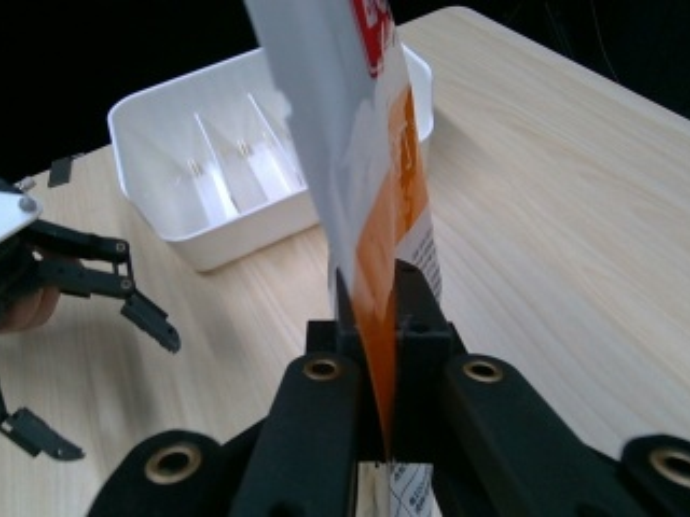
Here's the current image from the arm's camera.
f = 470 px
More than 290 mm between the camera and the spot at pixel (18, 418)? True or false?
false
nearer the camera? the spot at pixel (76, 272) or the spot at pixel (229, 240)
spot at pixel (76, 272)
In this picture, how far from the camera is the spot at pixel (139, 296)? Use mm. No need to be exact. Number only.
261
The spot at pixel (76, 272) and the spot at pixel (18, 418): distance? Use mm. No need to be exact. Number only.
78
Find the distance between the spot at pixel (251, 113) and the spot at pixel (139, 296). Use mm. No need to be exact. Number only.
235
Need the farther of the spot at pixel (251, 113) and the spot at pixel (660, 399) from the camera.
spot at pixel (251, 113)
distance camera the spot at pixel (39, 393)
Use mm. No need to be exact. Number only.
323
